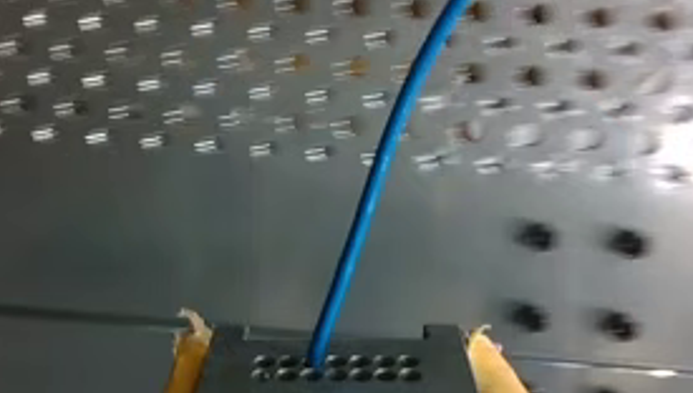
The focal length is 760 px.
**Measure the spot at (61, 296) to the spot at (515, 109), straight line.
(a) 0.181 meters (b) 0.104 meters**
(a)

**Tell me the distance from the camera to the spot at (49, 238).
(a) 0.779 meters (b) 0.469 meters (c) 0.282 meters (d) 1.294 meters**
(c)

**distance from camera to the spot at (258, 248)?
(a) 1.290 meters (b) 0.463 meters (c) 0.772 meters (d) 0.277 meters**
(d)

**How far does the spot at (550, 154) lie from the point of view of this shot?
(a) 0.521 meters (b) 0.189 meters (c) 0.265 meters (d) 0.372 meters**
(c)

**Range to the spot at (61, 296)?
(a) 1.242 meters (b) 0.595 meters (c) 2.590 meters (d) 0.285 meters**
(d)

**what is distance of the spot at (46, 1) to the camera
(a) 0.269 meters (b) 0.490 meters**
(a)

**What depth would a depth sensor at the camera report for the spot at (515, 109)?
(a) 0.073 meters (b) 0.264 meters (c) 0.139 meters (d) 0.500 meters**
(b)

